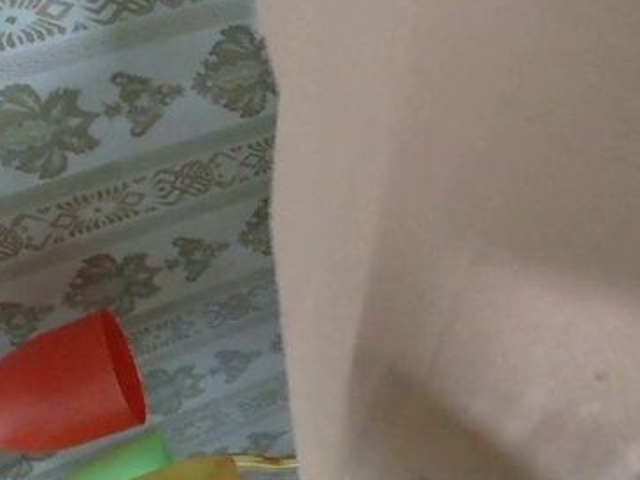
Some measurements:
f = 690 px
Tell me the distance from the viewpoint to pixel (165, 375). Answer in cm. Approximately 61.8 cm.
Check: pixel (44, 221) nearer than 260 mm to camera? Nope.
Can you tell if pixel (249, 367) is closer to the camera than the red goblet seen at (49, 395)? Nope.
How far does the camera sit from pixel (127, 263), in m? Approximately 0.526 m.
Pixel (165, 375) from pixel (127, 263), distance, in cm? Approximately 13.7 cm.
